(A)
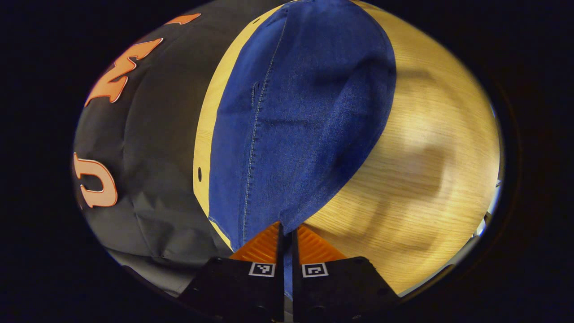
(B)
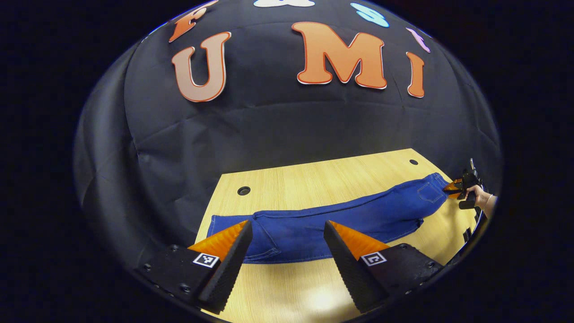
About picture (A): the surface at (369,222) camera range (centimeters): 8.6
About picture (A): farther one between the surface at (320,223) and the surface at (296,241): surface at (320,223)
